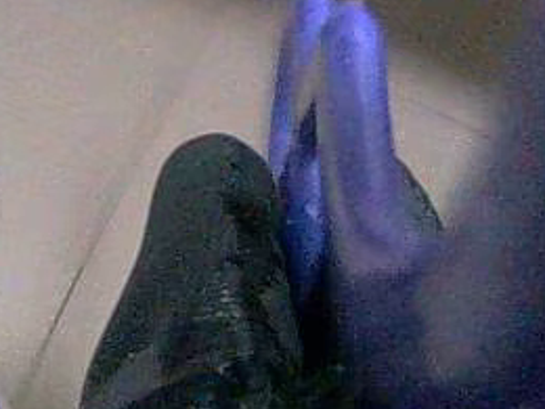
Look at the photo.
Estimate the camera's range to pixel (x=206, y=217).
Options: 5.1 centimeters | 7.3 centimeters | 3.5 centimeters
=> 7.3 centimeters
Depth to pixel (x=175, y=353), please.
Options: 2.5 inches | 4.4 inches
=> 2.5 inches
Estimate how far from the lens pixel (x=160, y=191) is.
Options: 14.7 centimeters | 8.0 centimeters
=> 8.0 centimeters
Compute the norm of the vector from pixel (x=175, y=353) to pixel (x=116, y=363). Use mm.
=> 5 millimeters
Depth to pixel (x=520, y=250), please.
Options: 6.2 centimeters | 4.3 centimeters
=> 6.2 centimeters
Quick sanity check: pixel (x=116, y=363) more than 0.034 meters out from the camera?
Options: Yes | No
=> Yes
